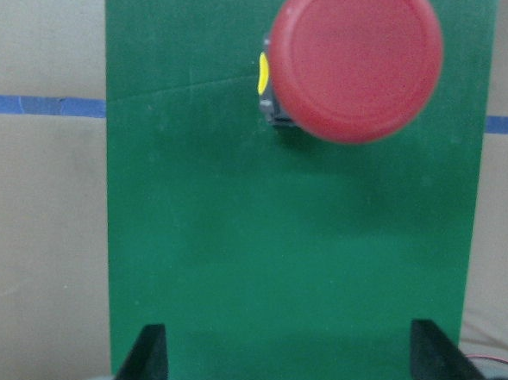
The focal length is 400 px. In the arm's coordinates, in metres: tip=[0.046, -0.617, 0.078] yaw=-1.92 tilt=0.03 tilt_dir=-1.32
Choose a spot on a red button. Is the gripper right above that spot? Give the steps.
Red button: at (356, 43)
Going straight down, the gripper lands at: (283, 320)
Offset right in the picture ≈ 0.015 m
Offset up in the picture ≈ 0.098 m
Picture right, in the arm's axes = (cos(yaw), sin(yaw)) = (cos(-1.92), sin(-1.92)) = (-0.342, -0.940)
Picture up, in the arm's axes = (-sin(yaw), cos(yaw)) = (0.940, -0.342)
Move = offset right * picture right + offset up * picture up = 0.015 * (-0.342, -0.940) + 0.098 * (0.940, -0.342) = (0.087, -0.048) m
Target = tip + move = (0.046, -0.617) + (0.087, -0.048) = (0.133, -0.665) m
Distance to move = sqrt(0.087^2 + (-0.048)^2) = 0.099 m
Lined up (within 0.02 m)? 0.099 >= 0.02, so no
